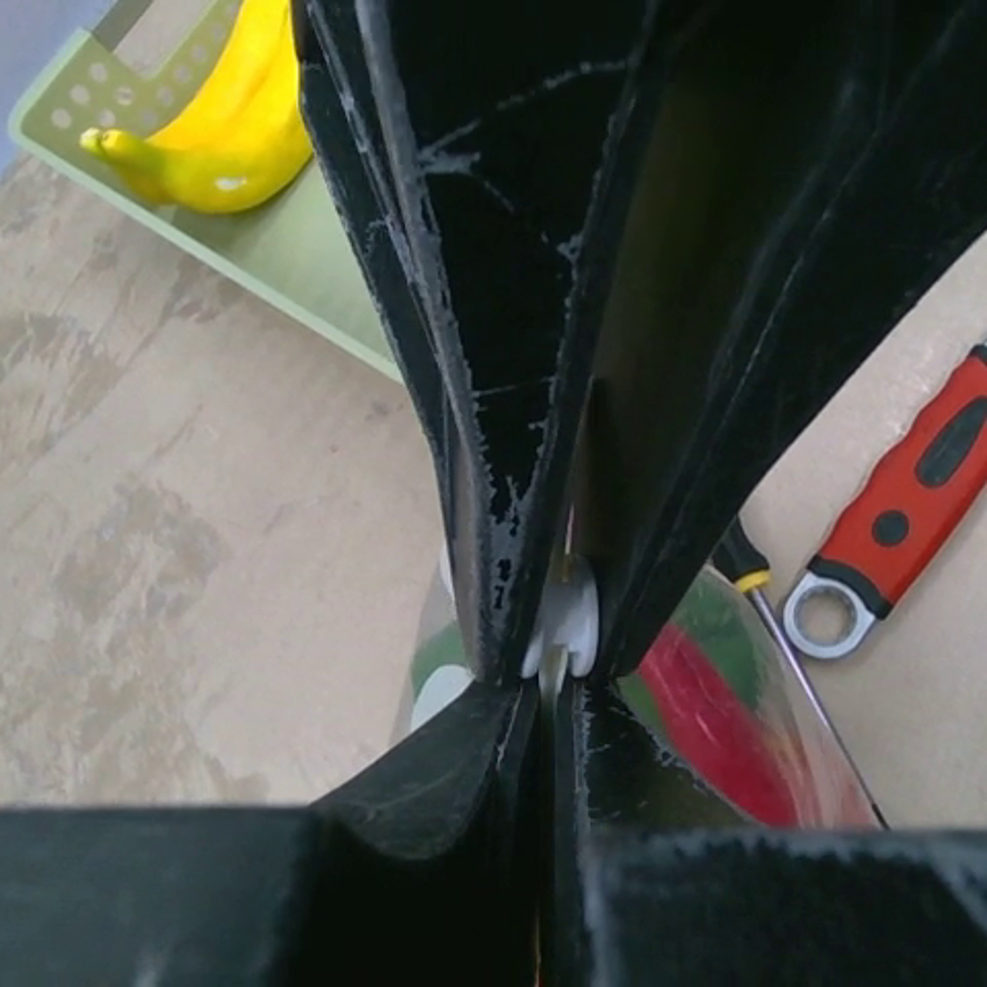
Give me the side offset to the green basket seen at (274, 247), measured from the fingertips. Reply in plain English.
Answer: 16.2 cm to the left, roughly.
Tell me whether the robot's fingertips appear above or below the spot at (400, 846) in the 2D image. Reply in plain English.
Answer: The robot's fingertips appear above the spot at (400, 846) in the 2D image.
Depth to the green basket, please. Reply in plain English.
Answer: The depth is 45.4 cm.
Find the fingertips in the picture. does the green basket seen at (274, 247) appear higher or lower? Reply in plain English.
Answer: In the picture, the green basket seen at (274, 247) appears higher than the fingertips.
